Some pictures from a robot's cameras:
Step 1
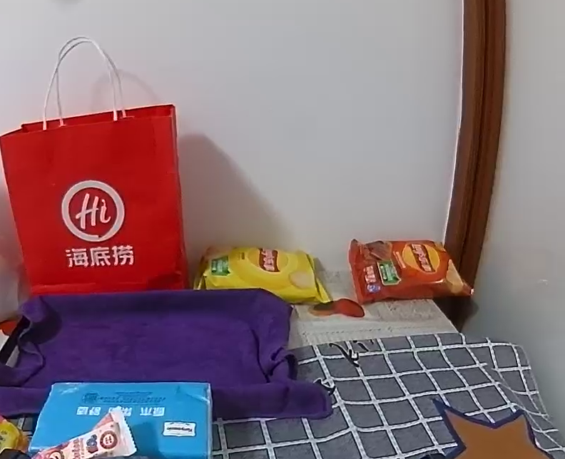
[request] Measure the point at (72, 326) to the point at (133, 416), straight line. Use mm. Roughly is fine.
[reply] about 269 mm
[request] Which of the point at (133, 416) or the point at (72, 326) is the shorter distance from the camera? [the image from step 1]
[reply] the point at (133, 416)
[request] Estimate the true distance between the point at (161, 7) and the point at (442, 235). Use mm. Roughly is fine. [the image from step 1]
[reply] about 600 mm
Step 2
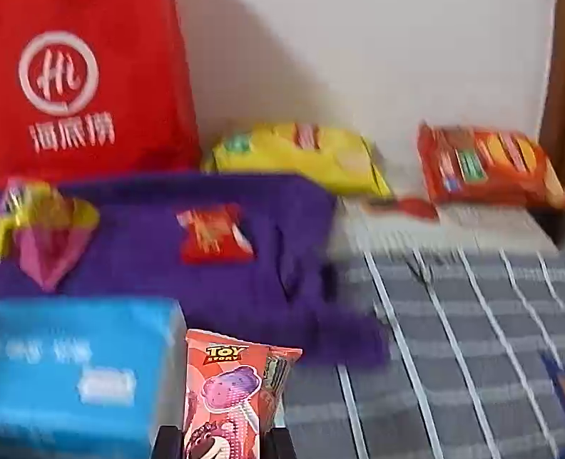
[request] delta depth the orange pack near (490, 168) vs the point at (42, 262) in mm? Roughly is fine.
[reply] about 142 mm
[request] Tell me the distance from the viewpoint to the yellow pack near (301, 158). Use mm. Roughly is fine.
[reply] about 448 mm
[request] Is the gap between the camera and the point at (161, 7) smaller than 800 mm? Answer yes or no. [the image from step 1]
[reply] yes
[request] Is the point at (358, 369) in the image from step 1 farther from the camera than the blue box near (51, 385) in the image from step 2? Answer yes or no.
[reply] yes
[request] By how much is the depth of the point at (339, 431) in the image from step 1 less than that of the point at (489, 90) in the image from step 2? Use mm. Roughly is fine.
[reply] 120 mm
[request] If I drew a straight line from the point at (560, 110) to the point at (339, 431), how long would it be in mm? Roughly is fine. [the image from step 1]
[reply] about 518 mm
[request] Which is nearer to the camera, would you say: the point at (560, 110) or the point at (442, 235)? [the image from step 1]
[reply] the point at (560, 110)
